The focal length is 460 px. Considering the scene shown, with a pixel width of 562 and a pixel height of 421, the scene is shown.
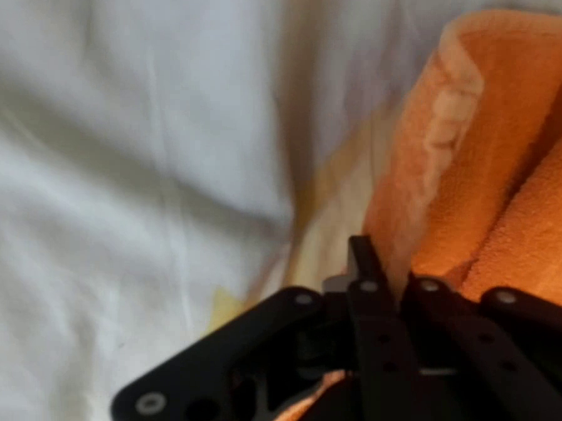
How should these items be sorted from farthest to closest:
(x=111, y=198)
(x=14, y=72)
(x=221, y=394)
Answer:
1. (x=111, y=198)
2. (x=14, y=72)
3. (x=221, y=394)

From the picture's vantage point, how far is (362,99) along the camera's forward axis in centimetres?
15.9

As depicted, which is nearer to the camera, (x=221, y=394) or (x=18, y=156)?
(x=221, y=394)

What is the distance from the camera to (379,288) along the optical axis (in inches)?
4.98

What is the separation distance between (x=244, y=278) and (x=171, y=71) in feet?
0.23

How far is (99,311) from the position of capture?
0.471 feet

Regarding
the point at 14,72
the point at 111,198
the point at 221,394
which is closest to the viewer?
the point at 221,394

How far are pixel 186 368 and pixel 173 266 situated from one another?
2.29 inches

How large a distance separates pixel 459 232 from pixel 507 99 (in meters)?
0.06

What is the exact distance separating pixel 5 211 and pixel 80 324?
0.04 m

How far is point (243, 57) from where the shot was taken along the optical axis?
13.3cm

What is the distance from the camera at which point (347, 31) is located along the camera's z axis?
147 millimetres

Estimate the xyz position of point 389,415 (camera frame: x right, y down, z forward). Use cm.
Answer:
(1.7, 3.3, 7.3)

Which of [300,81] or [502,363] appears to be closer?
[502,363]

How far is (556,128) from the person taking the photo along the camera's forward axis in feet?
0.64

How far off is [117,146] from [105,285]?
4.4 centimetres

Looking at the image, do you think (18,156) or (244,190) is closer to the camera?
(18,156)

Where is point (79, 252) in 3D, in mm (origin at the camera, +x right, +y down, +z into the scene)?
(-59, 12, 134)

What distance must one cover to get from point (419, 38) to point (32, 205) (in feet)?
0.44

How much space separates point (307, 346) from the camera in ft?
0.39

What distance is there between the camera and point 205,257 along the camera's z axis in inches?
5.96

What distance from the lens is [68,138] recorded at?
121 mm

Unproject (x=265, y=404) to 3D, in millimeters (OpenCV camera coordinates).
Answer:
(-4, 46, 108)
